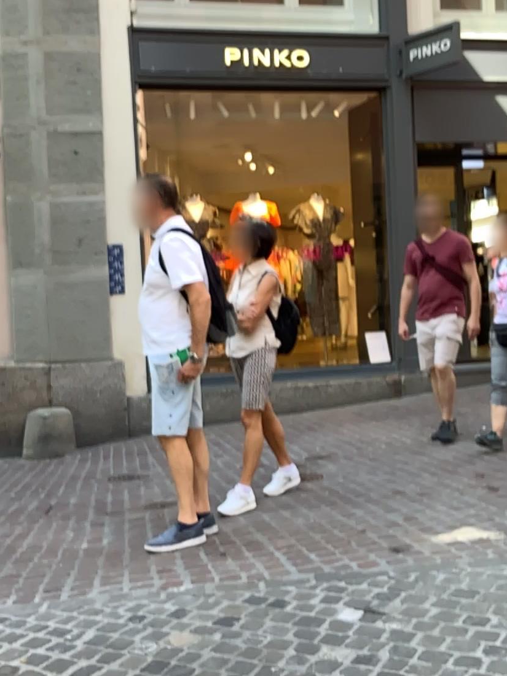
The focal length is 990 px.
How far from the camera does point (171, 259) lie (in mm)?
4710

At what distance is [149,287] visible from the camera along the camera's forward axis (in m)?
4.77

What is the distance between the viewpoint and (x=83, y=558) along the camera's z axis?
14.7 ft

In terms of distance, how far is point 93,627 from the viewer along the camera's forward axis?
364cm

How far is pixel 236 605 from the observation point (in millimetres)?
3722

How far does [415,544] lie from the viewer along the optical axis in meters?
4.26
